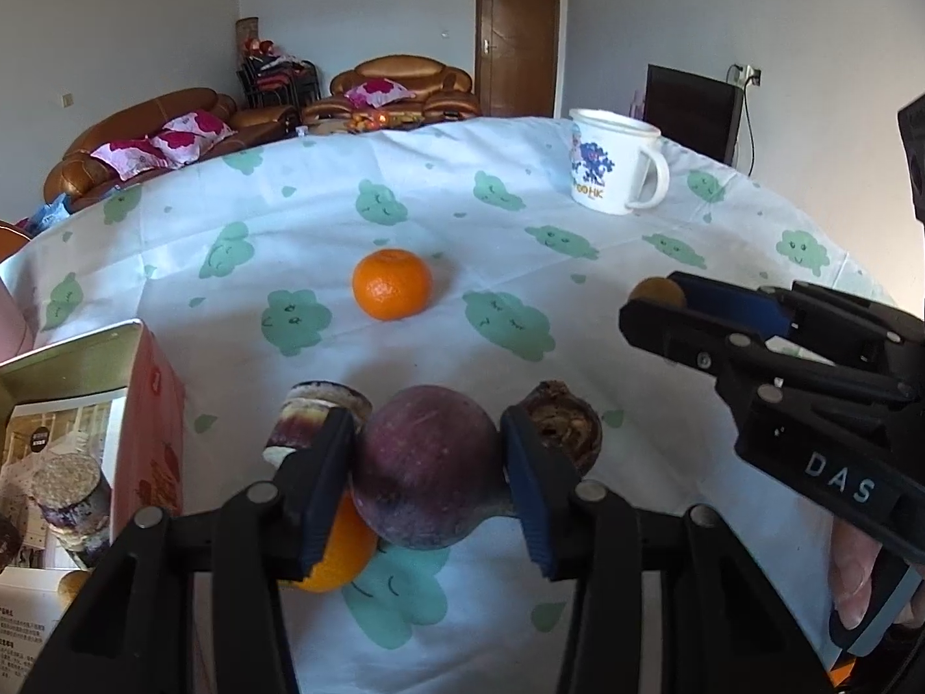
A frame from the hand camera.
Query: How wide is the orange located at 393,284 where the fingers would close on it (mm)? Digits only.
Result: 47
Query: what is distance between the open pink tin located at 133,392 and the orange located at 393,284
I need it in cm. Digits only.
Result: 14.6
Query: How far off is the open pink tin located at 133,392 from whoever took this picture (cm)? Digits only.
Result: 13.0
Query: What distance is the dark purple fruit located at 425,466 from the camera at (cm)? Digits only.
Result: 9.4
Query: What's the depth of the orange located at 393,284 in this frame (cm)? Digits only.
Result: 22.1
